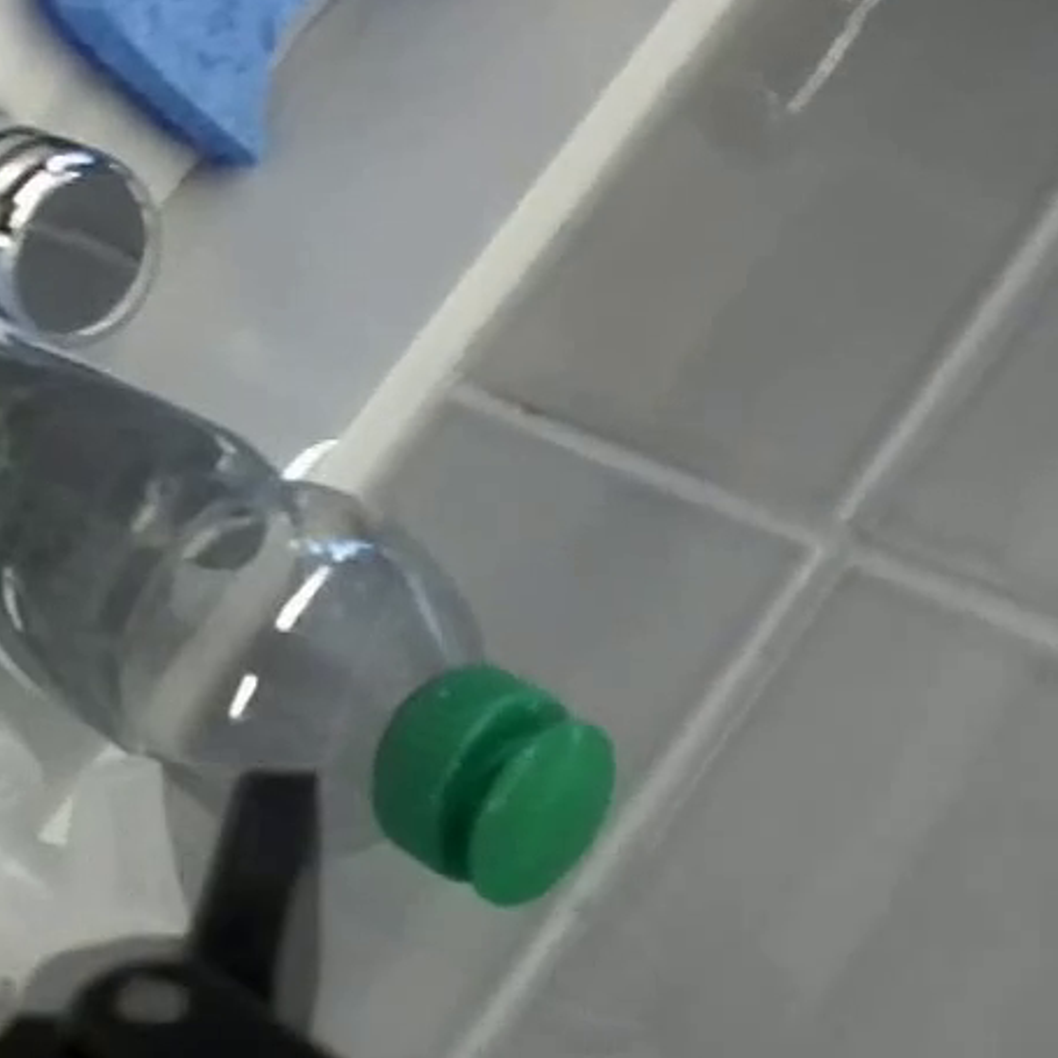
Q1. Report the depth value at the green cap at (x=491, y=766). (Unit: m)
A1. 0.230 m

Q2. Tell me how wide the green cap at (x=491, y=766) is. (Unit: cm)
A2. 3.4 cm

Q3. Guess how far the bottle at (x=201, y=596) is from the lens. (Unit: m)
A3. 0.244 m

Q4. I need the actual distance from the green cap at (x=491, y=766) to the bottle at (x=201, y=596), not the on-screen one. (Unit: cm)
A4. 5.0 cm

